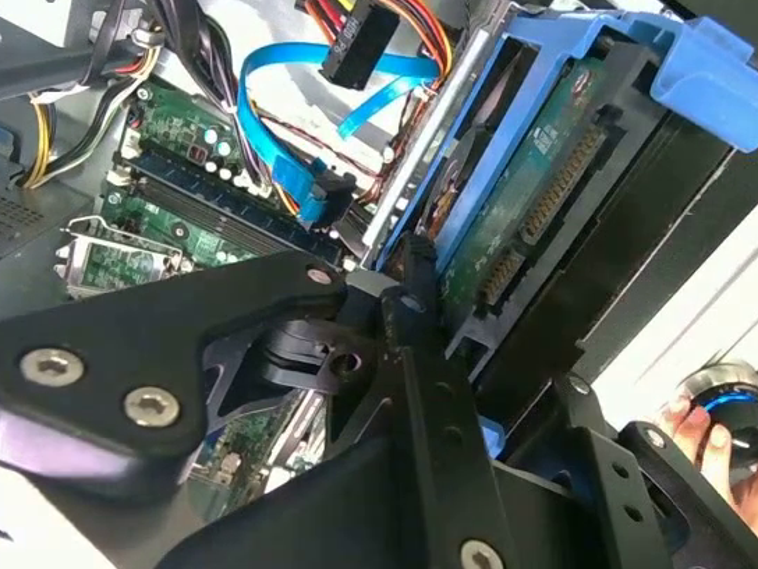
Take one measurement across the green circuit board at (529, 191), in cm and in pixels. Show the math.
Real span ≈ 6.0 cm
Edge pixels: (448, 326), (603, 69)
Apparent span = √((603 − 448)² + (326 − 69)²) = 300 px
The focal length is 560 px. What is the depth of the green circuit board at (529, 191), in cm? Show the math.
Depth = focal length × real span / apparent span = 560 × 6.0 / 300 = 11.2 cm
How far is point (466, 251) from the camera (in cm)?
13.6
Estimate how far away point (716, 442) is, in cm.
39.2
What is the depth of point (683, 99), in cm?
9.1
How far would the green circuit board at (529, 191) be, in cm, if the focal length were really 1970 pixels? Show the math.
Depth = focal length × real span / apparent span = 1970 × 6.0 / 300 = 39.4 cm
